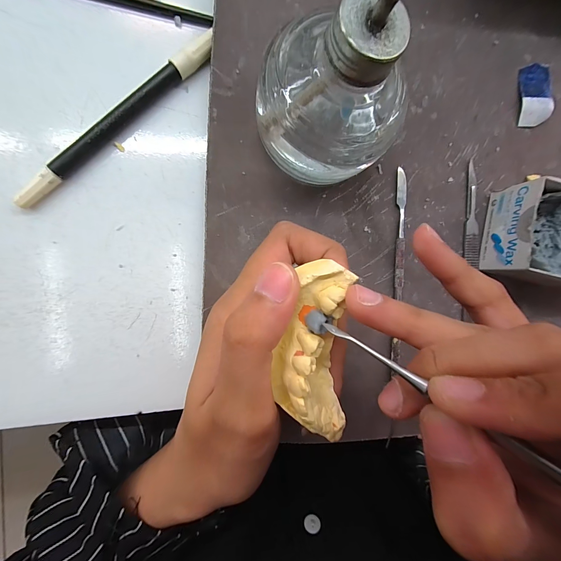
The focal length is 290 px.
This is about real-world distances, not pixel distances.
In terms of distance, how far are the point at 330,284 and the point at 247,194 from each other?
9.3 cm

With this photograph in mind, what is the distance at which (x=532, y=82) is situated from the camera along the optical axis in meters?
0.190

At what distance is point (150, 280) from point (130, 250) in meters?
0.020

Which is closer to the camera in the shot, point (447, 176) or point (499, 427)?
point (499, 427)

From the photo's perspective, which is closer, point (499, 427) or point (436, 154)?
point (499, 427)

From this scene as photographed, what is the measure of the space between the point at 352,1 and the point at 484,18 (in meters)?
0.160

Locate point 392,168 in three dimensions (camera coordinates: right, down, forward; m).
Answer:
(0.071, -0.072, 0.182)

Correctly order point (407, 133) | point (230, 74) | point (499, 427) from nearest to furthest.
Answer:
point (499, 427) < point (230, 74) < point (407, 133)

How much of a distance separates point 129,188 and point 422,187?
7.06 inches

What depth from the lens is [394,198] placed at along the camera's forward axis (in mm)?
182

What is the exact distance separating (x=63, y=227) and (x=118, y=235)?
0.090ft

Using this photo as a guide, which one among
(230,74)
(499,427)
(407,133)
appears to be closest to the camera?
(499,427)

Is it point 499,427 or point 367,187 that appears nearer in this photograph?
point 499,427

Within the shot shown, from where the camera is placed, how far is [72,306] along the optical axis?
160mm

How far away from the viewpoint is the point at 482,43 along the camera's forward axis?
18.9 cm

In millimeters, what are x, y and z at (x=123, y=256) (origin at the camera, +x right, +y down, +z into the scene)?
(-88, -14, 161)

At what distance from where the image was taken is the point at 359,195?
0.589ft

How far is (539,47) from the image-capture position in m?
0.195

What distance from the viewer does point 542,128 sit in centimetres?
19.6

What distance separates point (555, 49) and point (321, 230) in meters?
0.211

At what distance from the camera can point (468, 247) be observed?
19.0 cm

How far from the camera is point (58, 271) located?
158 millimetres

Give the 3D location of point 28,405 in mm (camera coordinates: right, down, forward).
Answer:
(-137, 68, 158)
